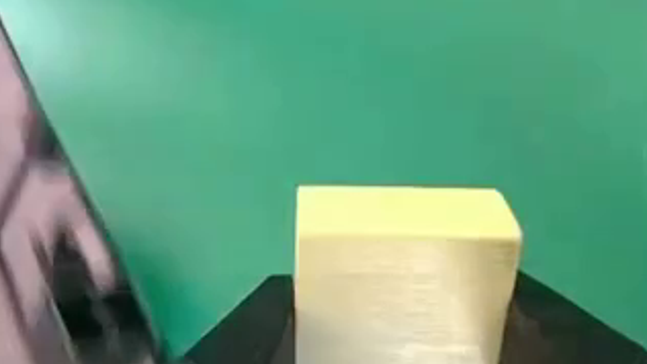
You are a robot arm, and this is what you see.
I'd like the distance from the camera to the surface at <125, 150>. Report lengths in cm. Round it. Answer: approximately 33 cm
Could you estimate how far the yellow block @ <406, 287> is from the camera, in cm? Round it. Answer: approximately 9 cm
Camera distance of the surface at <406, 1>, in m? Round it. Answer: approximately 0.22 m
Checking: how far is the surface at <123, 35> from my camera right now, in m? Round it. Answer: approximately 0.33 m
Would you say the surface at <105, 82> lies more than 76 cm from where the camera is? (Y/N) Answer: N
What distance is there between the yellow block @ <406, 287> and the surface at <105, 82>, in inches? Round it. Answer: approximately 12 in
